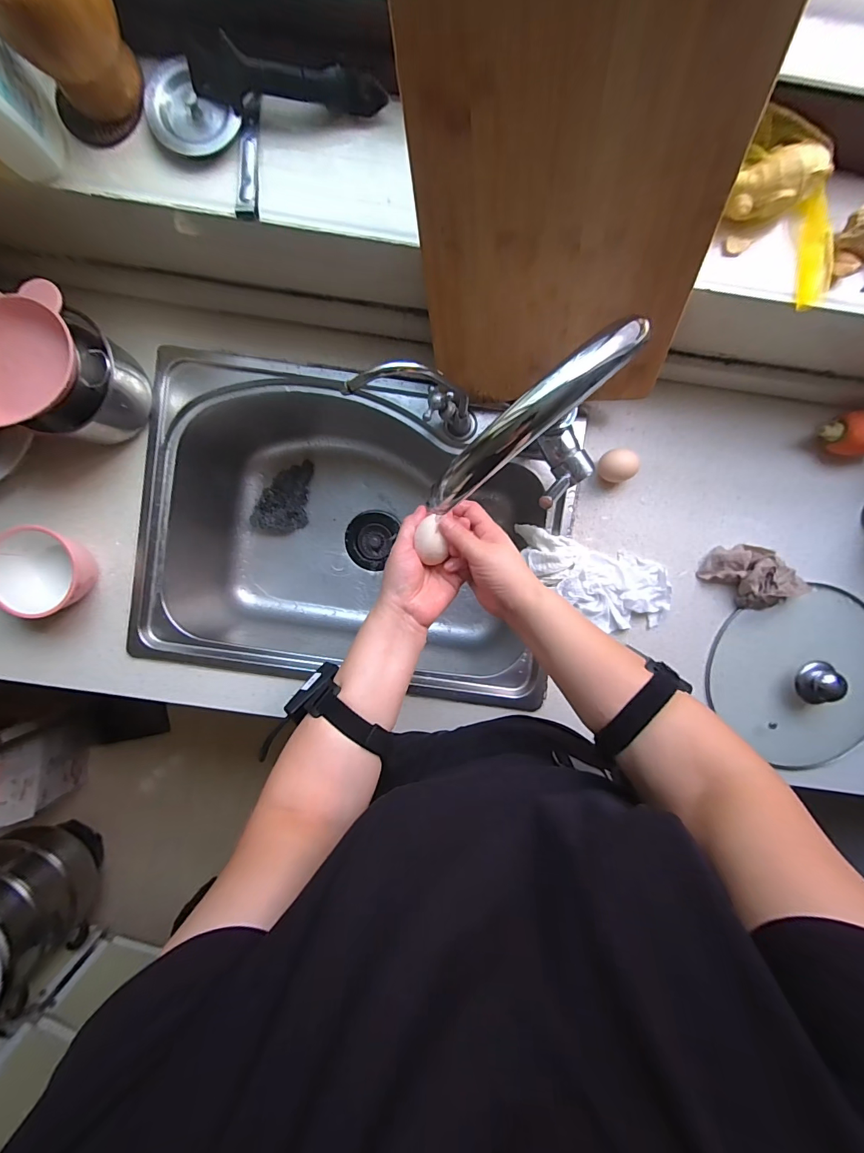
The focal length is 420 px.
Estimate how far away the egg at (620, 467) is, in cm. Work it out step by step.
Endpoints: (596, 467), (640, 467)
True size: about 5.8 cm
Apparent size = 640 - 596 = 44 px
Depth = focal length * true size / apparent size = 420 * 5.8 / 44 = 55.4 cm
